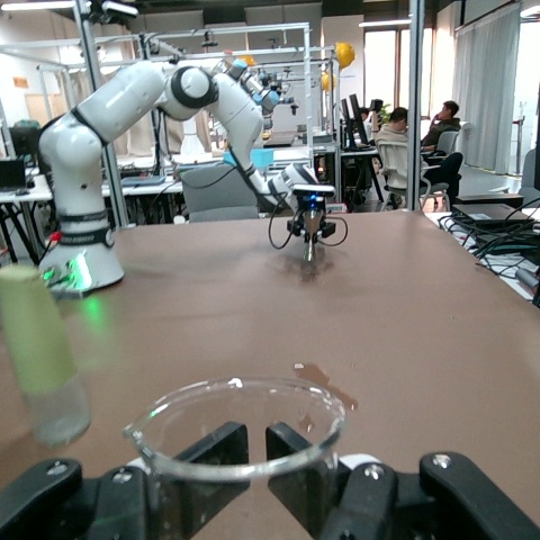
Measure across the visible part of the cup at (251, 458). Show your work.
True size ≈ 4.9 cm
Endpoints: (143, 458), (336, 458)
Size in the image = 336 - 143 = 193 px
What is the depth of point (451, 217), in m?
1.507
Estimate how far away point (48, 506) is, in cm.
9.5
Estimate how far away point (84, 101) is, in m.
1.018
